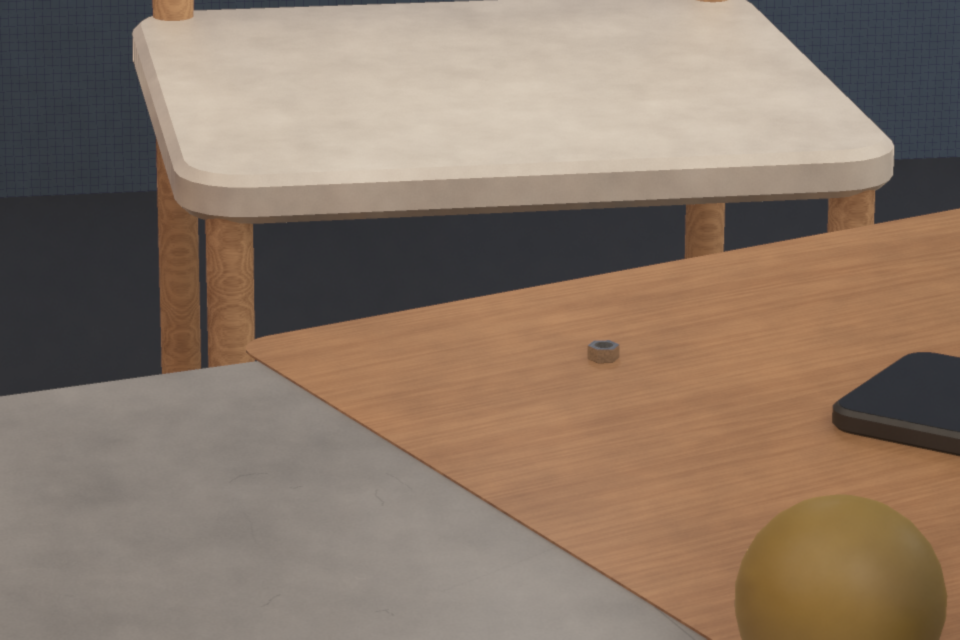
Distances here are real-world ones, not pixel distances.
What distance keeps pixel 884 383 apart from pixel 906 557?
24.8 centimetres

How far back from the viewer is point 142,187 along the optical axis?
11.896 ft

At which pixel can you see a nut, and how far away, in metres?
[603,351], 1.207 metres

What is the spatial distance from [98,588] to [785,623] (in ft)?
0.711

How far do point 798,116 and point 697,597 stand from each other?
119.5 cm

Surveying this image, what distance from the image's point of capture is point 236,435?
1.142 meters

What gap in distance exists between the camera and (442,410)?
1.163 m

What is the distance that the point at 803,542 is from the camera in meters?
0.923

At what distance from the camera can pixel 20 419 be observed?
1155 millimetres

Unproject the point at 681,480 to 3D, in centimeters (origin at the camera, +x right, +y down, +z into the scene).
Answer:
(6.3, 5.0, 110.4)

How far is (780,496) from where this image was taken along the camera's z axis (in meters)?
1.091

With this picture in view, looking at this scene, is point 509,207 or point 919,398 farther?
point 509,207

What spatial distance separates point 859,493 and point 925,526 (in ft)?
0.105

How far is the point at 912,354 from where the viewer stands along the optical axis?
119.4 cm

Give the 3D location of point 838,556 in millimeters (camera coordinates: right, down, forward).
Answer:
(94, 62, 918)

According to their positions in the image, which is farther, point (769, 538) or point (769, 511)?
point (769, 511)

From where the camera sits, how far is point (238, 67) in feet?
7.517

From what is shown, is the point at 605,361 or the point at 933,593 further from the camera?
the point at 605,361
